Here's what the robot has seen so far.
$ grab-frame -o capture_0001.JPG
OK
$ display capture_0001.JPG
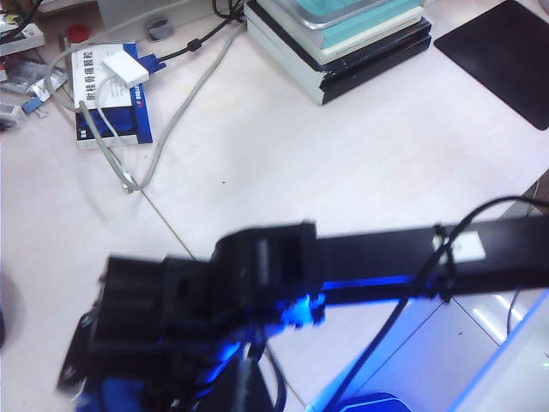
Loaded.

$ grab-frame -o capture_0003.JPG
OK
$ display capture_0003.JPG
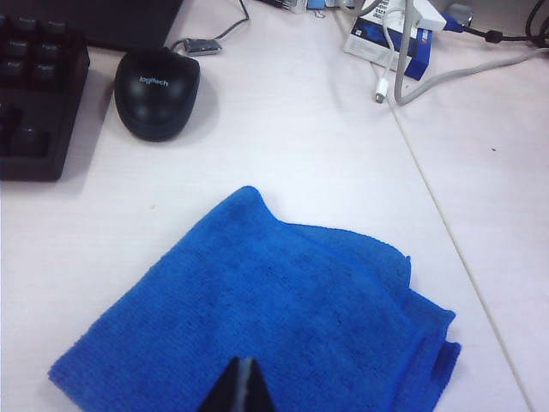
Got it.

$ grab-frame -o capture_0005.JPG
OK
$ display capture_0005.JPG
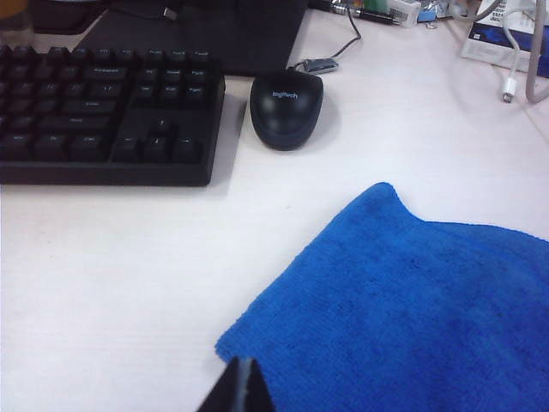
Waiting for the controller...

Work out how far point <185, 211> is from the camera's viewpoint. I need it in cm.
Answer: Point <185, 211> lies at roughly 26.8 centimetres from the camera.
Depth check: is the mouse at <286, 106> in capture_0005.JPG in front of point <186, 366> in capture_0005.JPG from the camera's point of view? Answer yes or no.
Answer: no
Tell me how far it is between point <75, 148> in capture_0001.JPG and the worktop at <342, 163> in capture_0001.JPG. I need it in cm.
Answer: A straight line from point <75, 148> in capture_0001.JPG to the worktop at <342, 163> in capture_0001.JPG would be 39.3 centimetres long.
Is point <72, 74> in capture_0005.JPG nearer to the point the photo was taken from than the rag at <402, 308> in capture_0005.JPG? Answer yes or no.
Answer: no
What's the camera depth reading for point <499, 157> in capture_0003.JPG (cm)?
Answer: Point <499, 157> in capture_0003.JPG sits 39.3 centimetres from the camera.
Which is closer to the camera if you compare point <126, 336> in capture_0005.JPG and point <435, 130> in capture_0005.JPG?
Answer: When point <126, 336> in capture_0005.JPG and point <435, 130> in capture_0005.JPG are compared by distance to the camera, the closer is point <126, 336> in capture_0005.JPG.
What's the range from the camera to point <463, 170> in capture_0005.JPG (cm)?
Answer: The range from the camera to point <463, 170> in capture_0005.JPG is 30.9 centimetres.
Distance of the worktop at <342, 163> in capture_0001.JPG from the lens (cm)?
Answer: The scene depth at the worktop at <342, 163> in capture_0001.JPG is 61.5 centimetres.
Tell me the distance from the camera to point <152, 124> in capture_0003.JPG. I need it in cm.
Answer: The camera is separated from point <152, 124> in capture_0003.JPG by 28.5 centimetres.
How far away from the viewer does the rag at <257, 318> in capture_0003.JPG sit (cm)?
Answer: Along the camera's viewing axis, the rag at <257, 318> in capture_0003.JPG is 20.5 centimetres out.
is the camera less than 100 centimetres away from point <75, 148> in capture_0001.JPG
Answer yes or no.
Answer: yes
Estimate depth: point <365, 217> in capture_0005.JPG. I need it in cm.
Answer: Point <365, 217> in capture_0005.JPG has a depth from the camera of 23.6 centimetres.
